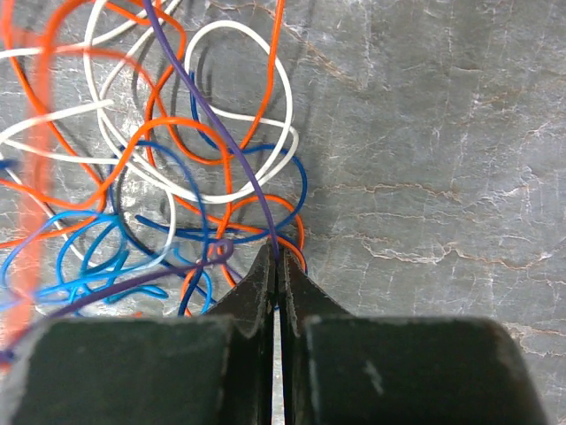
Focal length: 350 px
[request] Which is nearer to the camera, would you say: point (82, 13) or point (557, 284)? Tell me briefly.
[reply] Point (82, 13), it seems.
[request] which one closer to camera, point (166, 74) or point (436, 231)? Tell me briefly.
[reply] Closer: point (166, 74)
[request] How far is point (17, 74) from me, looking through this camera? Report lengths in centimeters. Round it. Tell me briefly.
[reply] 13 centimetres, roughly.
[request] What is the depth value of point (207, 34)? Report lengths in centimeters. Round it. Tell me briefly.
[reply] About 13 centimetres from the camera.
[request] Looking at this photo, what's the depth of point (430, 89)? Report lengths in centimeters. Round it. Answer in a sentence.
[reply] It's 13 centimetres away.
